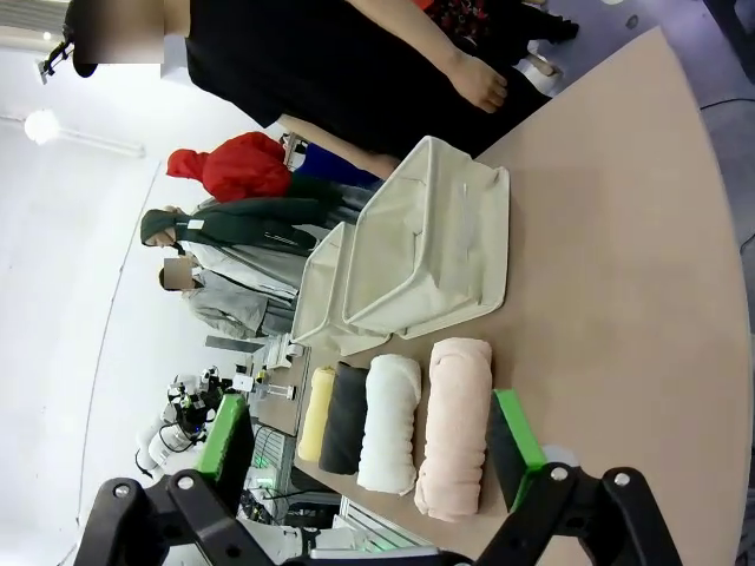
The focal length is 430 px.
the white towel at (394, 377) aperture needed: 2.8 in
the white towel at (394, 377) overall length: 8.1 in
the dark grey towel at (347, 412) camera distance: 30.7 in
